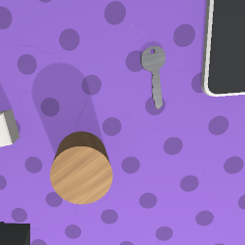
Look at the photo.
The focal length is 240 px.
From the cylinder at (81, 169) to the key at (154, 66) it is 10 cm.
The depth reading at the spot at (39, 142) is 21 cm.
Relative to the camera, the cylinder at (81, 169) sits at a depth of 17 cm.
